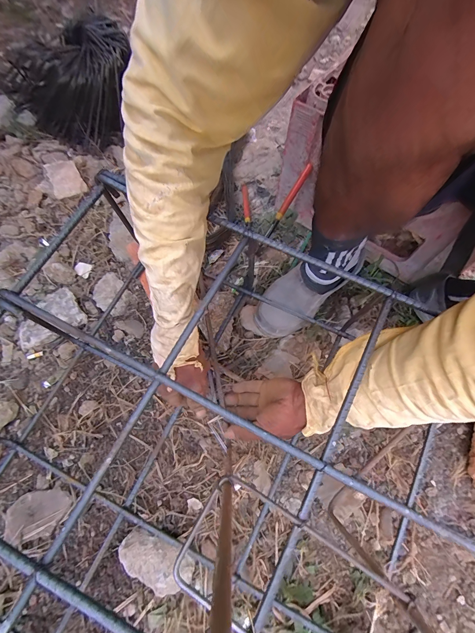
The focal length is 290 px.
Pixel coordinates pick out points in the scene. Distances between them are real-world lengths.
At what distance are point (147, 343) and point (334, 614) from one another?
0.500 m

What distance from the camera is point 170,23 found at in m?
0.184

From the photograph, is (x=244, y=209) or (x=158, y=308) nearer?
(x=158, y=308)

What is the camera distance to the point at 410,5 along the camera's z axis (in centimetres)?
13.4

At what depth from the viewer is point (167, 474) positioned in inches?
18.46

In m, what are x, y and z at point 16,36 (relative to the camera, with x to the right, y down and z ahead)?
(-0.732, -0.927, 0.954)

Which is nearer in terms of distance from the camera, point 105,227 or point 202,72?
point 202,72

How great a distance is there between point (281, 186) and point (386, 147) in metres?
0.542

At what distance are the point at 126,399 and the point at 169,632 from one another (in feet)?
1.061

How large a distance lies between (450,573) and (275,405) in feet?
1.193

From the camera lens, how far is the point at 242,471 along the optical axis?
1.553ft

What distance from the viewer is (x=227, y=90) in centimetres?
21.5

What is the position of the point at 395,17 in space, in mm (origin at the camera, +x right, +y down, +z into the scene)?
(78, -147, 142)

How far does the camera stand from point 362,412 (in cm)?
32.2

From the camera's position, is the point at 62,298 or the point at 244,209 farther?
the point at 244,209

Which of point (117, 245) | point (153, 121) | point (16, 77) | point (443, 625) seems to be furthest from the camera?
point (16, 77)

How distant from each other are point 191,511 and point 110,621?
225 mm

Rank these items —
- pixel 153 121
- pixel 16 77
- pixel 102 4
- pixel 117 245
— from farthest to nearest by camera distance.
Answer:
pixel 102 4 → pixel 16 77 → pixel 117 245 → pixel 153 121

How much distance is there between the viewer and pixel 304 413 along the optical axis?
377mm

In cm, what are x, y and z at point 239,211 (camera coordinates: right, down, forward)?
(0.4, -25.9, 71.2)

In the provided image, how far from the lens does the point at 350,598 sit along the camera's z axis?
1.335 ft

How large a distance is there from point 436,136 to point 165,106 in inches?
7.42

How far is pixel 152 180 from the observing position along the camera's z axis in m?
0.251
